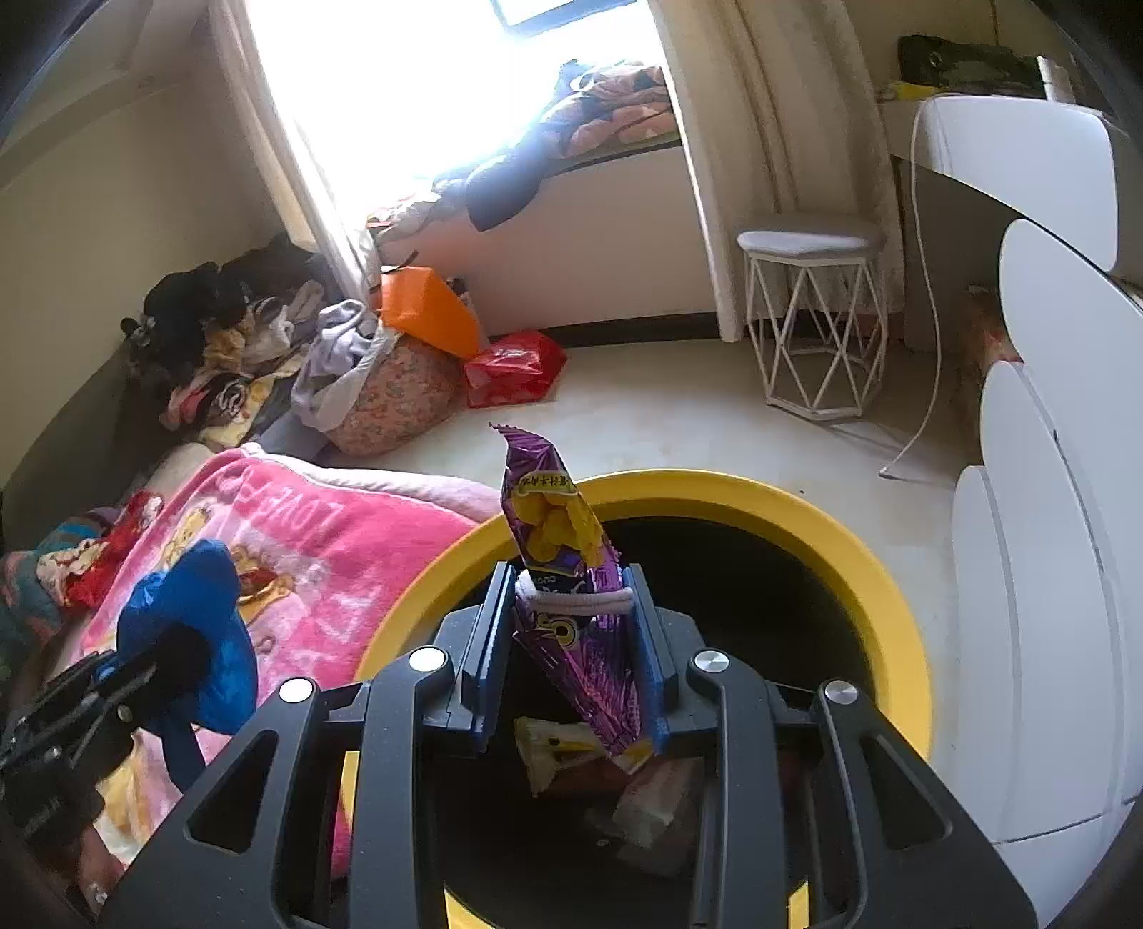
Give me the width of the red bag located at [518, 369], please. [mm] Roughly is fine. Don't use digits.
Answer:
three hundred sixty millimetres
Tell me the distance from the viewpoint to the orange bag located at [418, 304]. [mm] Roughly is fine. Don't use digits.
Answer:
one thousand three hundred sixty-three millimetres
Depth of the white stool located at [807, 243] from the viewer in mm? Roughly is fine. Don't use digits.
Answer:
six hundred eighty millimetres
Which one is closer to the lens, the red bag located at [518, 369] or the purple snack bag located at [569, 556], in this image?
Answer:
the purple snack bag
